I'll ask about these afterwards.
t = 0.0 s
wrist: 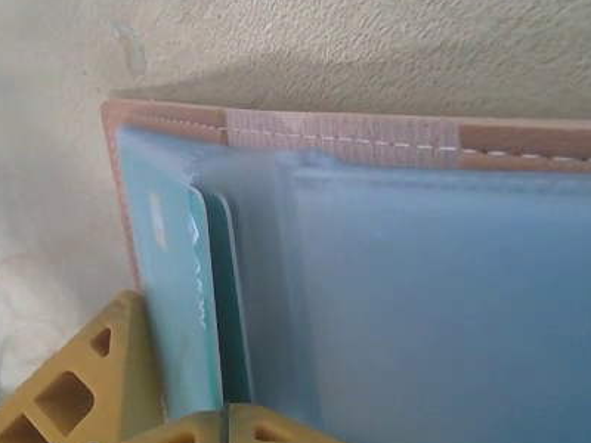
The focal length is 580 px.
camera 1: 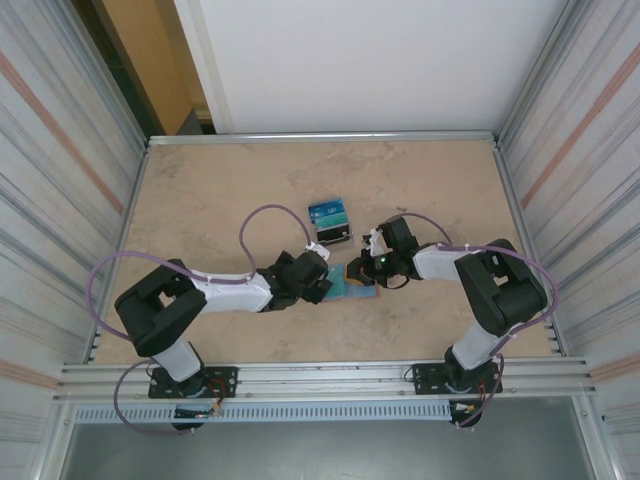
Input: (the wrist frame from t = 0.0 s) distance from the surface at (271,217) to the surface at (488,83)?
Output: Around 0.039 meters
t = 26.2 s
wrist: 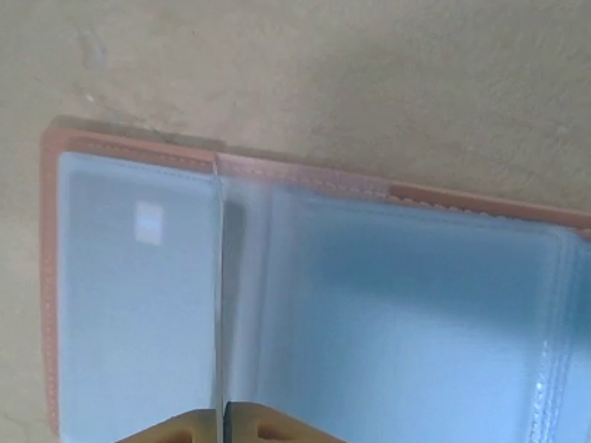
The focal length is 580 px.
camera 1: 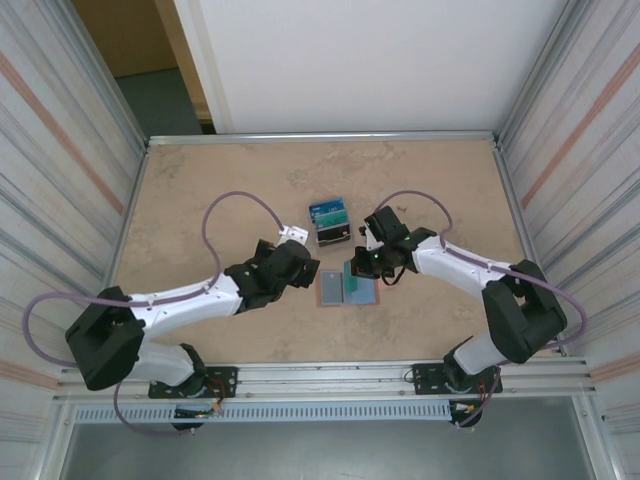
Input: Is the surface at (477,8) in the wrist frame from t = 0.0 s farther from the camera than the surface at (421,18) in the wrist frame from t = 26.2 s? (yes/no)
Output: No
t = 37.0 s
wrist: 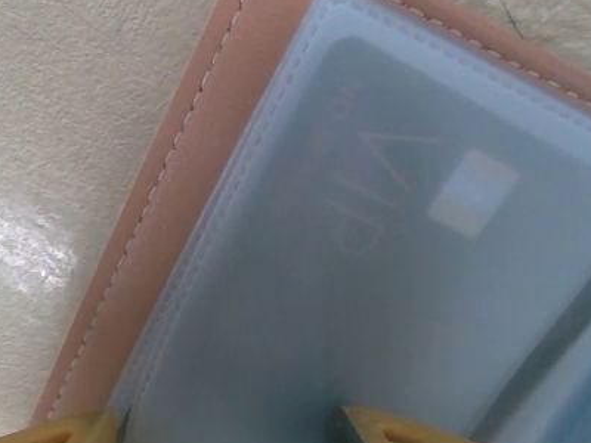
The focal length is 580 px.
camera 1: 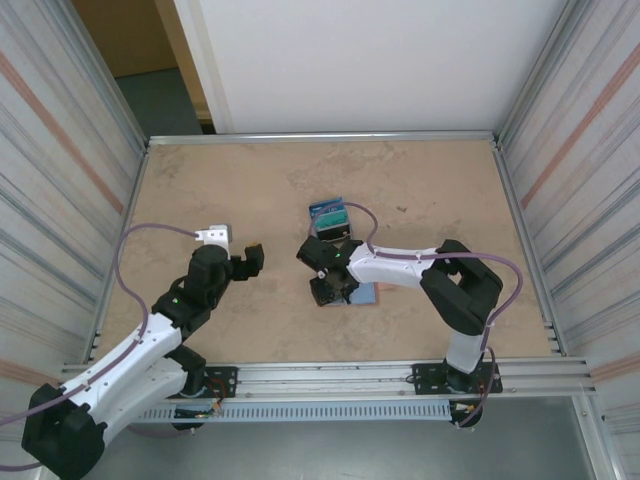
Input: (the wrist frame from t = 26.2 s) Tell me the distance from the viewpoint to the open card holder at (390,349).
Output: Around 0.129 meters
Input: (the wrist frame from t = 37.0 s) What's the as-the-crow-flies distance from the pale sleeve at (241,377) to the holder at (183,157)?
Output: Around 0.036 meters
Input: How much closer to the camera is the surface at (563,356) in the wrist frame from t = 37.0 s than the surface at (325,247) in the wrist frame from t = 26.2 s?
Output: 0.040 meters
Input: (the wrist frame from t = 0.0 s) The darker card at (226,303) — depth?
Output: Around 0.106 meters
